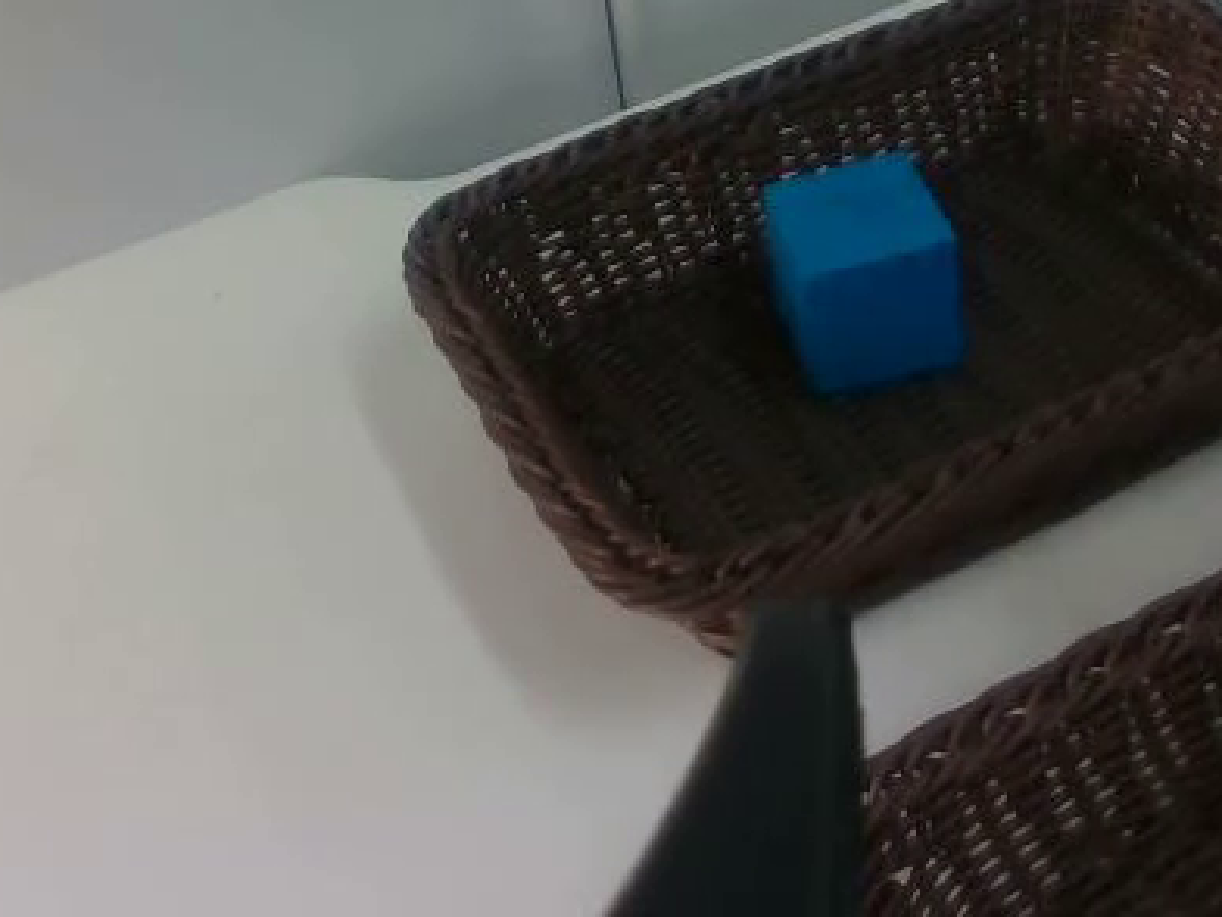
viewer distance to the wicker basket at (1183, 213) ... 65 centimeters
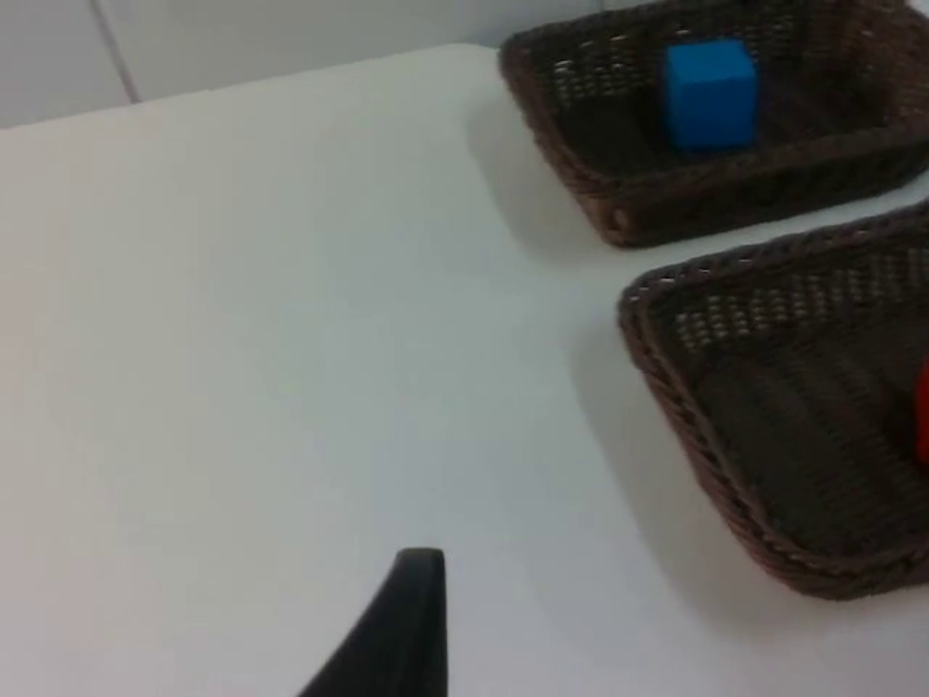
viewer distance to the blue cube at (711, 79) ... 57 centimeters
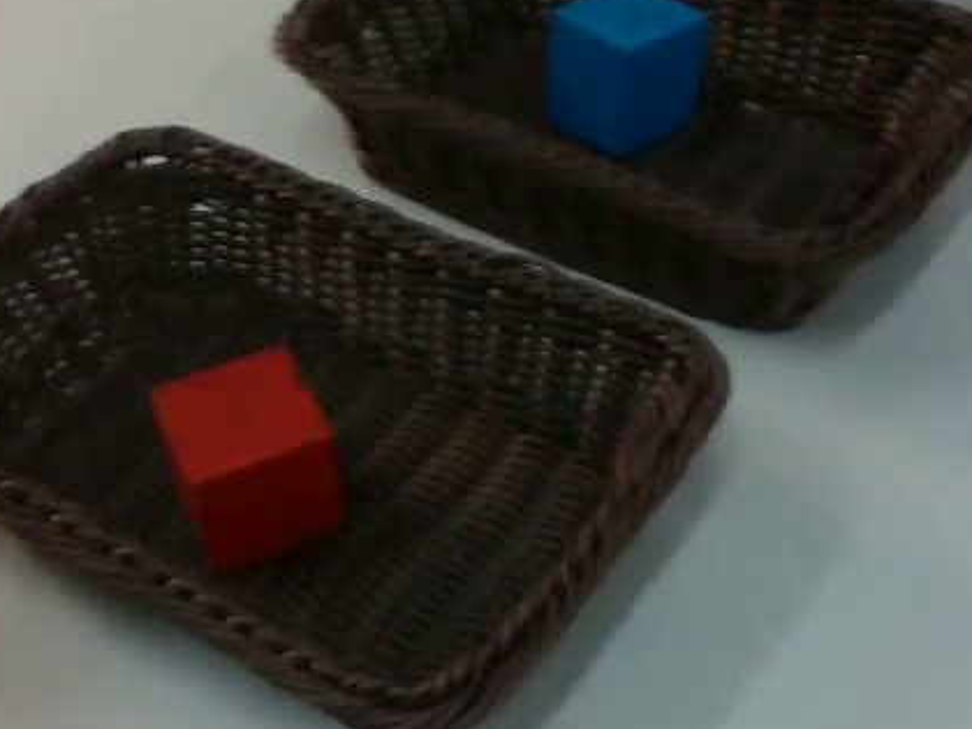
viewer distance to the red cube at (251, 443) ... 47 centimeters
